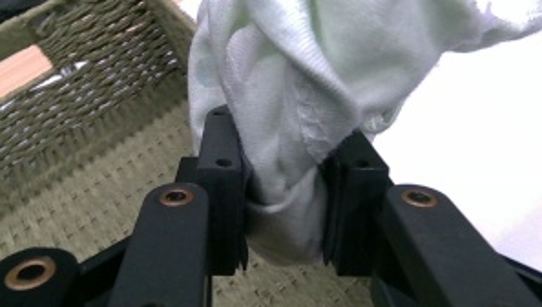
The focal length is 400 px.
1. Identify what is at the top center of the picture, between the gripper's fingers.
It is a piece of pale, soft fabric.
2. Who's farther from the camera here, the spot at (x=477, y=156) or the spot at (x=196, y=229)?
spot at (x=477, y=156)
3. If I'm looking through this camera, how far away is the pale green cloth at pixel (x=316, y=30) in millimeters? A rough figure will do.
73
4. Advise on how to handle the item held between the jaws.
Grip it firmly and lift slowly.
5. Report the depth value at the spot at (x=252, y=222). I need it in millimeters. A rough figure will do.
91
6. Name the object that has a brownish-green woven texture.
It is a woven basket.
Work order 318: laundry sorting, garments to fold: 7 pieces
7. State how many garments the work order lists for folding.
The work order lists 7 pieces for folding.
8. Which is nearest the camera out of the spot at (x=488, y=278) and the spot at (x=364, y=99)?
spot at (x=488, y=278)
